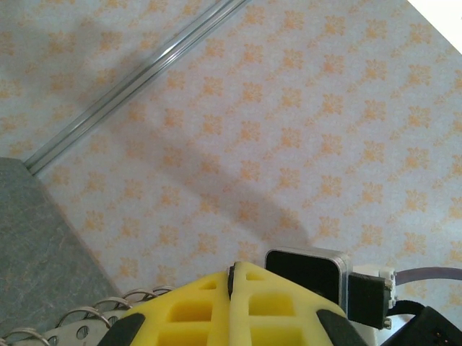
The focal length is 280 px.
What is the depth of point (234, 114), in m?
0.675
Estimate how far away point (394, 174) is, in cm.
63.4
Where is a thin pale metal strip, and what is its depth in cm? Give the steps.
Position in the image: (174, 50)
Endpoints: (130, 74), (141, 88)
Span in pixels = √((141 − 130)² + (88 − 74)²) = 18 px
Physical span ≈ 4.0 cm
Distance = focal length × physical span ÷ span in pixels = 280 × 4.0 ÷ 18 = 62.2 cm
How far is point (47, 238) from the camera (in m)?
0.562
